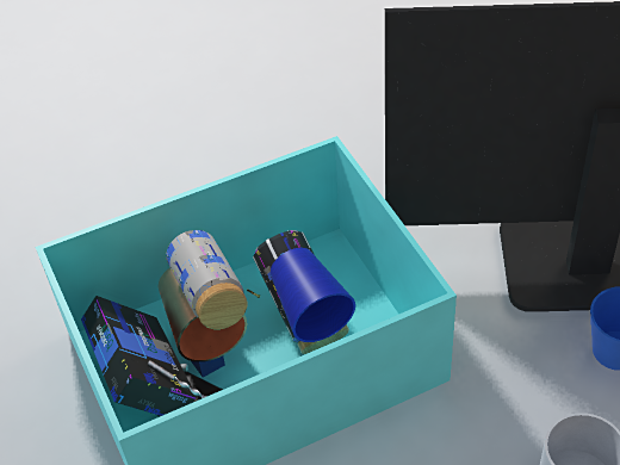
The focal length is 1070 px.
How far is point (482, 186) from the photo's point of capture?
1.327 m

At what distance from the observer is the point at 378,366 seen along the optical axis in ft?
4.013

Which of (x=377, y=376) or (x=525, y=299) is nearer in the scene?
(x=377, y=376)

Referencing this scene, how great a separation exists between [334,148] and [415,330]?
0.297 metres

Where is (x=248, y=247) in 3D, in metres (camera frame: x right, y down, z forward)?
(-0.082, 0.020, 1.441)

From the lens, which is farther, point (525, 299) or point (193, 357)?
point (525, 299)

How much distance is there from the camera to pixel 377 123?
1.647m

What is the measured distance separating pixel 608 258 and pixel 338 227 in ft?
1.221

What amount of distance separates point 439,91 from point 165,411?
48.4cm

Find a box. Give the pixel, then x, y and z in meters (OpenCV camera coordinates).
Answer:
(130,358), at (-0.205, 0.144, 1.232)

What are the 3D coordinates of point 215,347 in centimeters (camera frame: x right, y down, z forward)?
(-11.7, 14.2, 132.3)

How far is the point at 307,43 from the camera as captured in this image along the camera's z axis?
5.863 ft

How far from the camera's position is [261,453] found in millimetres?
1237

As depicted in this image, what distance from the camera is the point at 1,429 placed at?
51.70 inches

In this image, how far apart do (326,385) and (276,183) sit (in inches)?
11.95

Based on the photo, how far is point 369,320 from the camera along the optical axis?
138.9 cm

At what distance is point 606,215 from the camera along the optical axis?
4.344 feet
